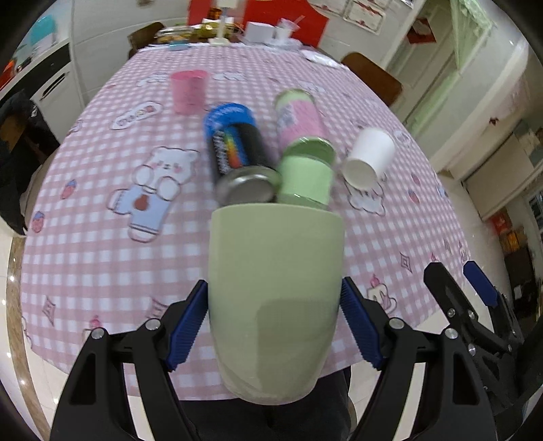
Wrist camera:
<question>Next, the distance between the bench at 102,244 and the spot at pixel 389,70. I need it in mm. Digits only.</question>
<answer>2691</answer>
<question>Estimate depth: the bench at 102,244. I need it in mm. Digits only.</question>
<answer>163</answer>
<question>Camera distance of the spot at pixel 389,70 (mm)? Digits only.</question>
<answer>1563</answer>
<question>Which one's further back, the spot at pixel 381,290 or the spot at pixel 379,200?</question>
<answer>spot at pixel 379,200</answer>
